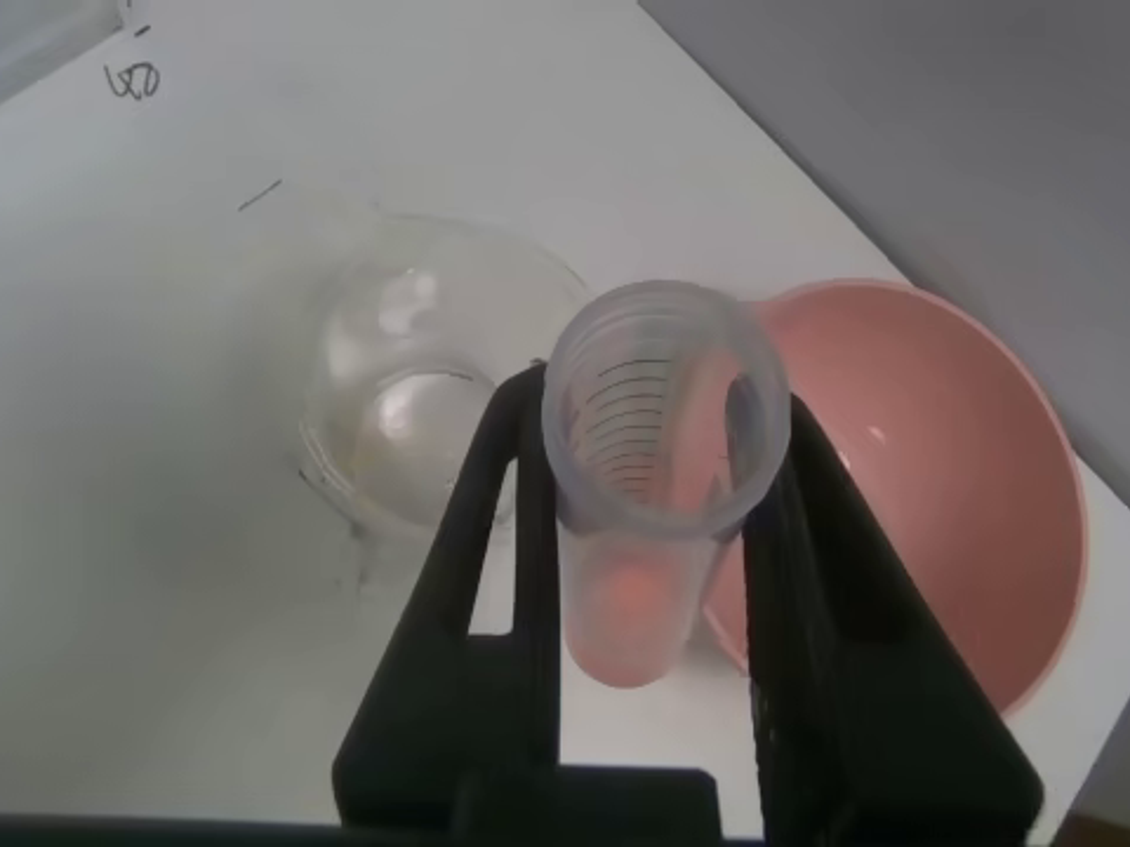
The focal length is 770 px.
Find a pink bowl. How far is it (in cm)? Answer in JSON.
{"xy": [928, 403], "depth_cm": 29.0}
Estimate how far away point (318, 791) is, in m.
0.25
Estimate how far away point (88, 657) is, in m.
0.24
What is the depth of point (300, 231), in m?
0.29
